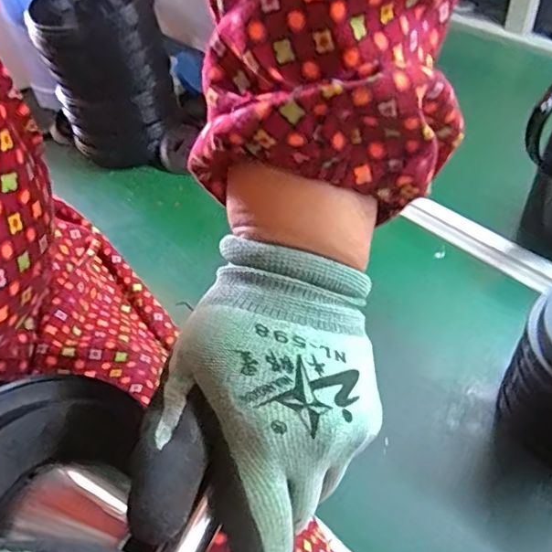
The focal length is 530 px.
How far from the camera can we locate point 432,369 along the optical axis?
1.538ft

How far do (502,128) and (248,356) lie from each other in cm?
78.7

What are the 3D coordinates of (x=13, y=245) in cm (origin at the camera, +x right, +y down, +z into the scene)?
(-10.0, -1.1, 21.4)

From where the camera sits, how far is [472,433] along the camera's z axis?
1.348 ft

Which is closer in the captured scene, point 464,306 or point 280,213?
point 280,213

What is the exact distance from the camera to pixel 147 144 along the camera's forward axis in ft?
2.444

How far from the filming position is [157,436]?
0.582 ft

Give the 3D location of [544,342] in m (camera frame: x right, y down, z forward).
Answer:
(0.185, 0.046, 0.351)

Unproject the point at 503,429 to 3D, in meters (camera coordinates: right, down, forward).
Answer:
(0.186, 0.126, 0.412)

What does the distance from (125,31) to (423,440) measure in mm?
583

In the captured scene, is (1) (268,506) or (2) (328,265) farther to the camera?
(2) (328,265)

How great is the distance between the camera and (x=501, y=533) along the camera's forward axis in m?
0.352

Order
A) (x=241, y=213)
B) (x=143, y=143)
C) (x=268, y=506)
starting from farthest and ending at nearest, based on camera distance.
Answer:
1. (x=143, y=143)
2. (x=241, y=213)
3. (x=268, y=506)

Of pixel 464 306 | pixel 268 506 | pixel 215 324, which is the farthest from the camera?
pixel 464 306

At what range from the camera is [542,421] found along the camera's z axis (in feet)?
1.297

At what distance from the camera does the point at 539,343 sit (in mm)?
353

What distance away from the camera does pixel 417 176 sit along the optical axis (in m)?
0.215

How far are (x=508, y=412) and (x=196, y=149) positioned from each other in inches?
13.08

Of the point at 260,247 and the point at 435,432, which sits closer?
the point at 260,247

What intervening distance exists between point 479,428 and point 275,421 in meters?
0.301

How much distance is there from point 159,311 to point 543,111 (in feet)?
1.356

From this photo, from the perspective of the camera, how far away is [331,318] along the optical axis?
0.214 meters

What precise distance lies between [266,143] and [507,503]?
0.325 m
